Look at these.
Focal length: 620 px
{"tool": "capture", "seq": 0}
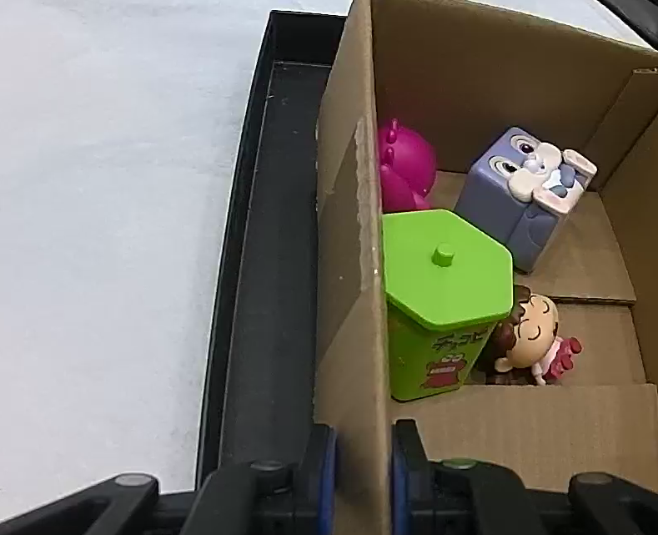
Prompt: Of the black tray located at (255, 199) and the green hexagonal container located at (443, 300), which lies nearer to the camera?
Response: The green hexagonal container

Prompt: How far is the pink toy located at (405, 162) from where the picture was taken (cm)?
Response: 23.8 cm

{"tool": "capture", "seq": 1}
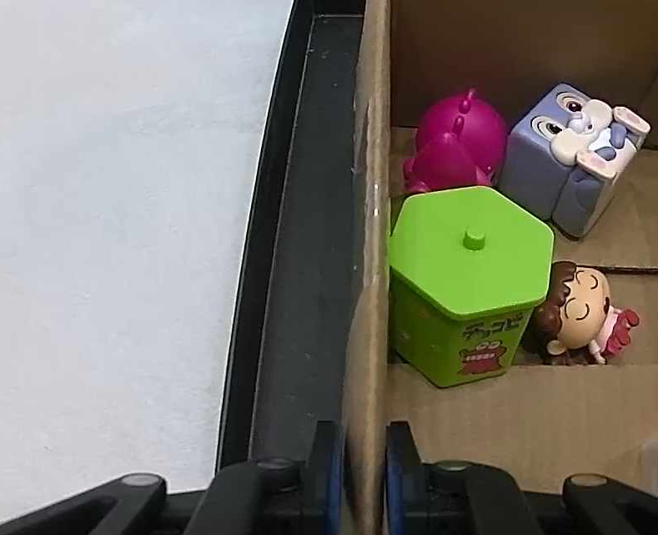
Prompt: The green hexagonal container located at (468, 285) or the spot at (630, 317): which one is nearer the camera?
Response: The green hexagonal container located at (468, 285)

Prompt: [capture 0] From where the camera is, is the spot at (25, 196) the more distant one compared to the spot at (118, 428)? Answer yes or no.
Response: Yes

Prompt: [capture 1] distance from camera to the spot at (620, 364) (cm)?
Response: 22.2 cm

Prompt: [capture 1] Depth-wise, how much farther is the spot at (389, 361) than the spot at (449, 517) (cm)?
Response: 12.8 cm

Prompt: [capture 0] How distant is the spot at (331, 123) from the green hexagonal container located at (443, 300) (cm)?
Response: 7.8 cm

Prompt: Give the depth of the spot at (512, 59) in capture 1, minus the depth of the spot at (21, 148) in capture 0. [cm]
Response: -5.7 cm

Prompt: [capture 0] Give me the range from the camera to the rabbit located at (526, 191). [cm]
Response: 22.9 cm

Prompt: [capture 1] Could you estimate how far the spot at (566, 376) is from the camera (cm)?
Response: 21.7 cm

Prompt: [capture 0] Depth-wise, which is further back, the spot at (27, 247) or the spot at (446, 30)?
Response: The spot at (27, 247)

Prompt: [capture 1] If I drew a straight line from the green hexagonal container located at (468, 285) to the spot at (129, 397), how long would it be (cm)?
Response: 13.8 cm

